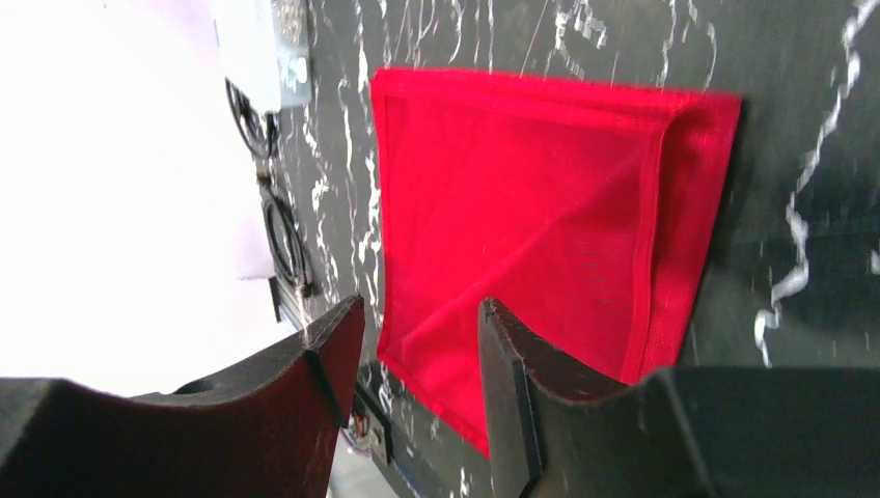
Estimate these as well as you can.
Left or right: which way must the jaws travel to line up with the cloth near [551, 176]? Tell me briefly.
My answer: right.
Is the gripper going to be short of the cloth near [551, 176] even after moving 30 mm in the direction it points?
yes
